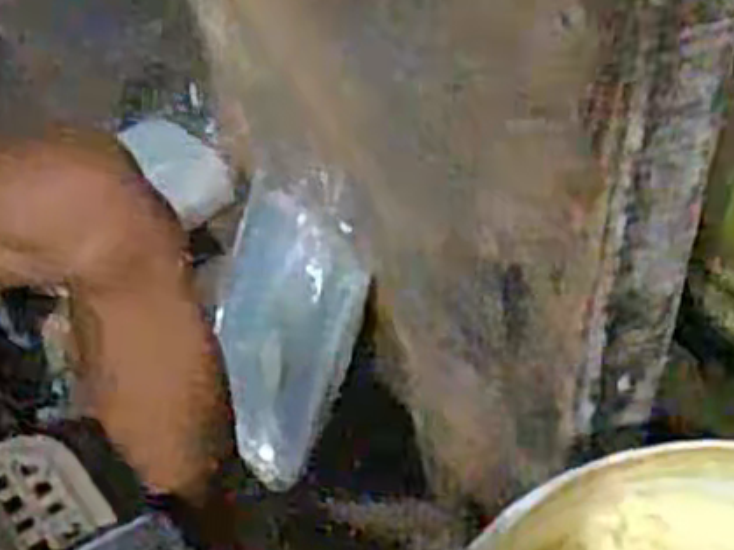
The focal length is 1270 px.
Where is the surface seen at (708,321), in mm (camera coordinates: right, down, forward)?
(192, 26, 730)

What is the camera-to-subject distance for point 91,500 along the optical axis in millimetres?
857

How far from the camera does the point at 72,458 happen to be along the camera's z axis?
865 millimetres

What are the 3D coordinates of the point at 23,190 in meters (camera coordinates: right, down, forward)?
(-0.238, -0.059, 0.873)

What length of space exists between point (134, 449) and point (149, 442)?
0.013 metres

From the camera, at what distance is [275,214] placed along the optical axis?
106.4 cm

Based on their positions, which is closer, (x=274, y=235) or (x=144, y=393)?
(x=144, y=393)

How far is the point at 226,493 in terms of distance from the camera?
926mm

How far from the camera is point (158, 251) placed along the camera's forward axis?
0.909 meters

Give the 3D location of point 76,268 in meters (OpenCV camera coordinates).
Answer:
(-0.203, -0.004, 0.882)

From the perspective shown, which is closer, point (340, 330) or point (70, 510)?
point (70, 510)

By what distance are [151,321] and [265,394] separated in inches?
8.14

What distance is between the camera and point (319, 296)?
1.033 m

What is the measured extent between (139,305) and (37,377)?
90 millimetres

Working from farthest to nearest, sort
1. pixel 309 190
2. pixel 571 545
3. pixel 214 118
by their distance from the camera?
pixel 214 118 > pixel 309 190 > pixel 571 545

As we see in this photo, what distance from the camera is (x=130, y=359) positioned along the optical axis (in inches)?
35.44

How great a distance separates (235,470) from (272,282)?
0.668 ft

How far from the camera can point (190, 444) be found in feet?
3.007

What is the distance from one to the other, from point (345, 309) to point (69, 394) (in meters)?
0.251

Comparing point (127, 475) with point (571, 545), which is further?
point (127, 475)

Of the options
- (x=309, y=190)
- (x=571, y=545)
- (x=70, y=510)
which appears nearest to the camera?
(x=571, y=545)

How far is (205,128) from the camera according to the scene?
1341mm
